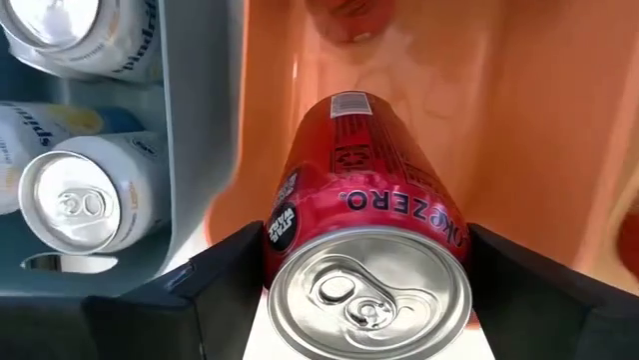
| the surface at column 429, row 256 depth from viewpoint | 0.080 m |
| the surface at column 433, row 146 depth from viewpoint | 0.257 m |
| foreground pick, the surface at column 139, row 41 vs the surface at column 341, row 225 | the surface at column 341, row 225 |
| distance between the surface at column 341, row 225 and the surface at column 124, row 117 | 0.251 m |
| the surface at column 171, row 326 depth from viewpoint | 0.055 m |
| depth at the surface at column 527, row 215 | 0.187 m |
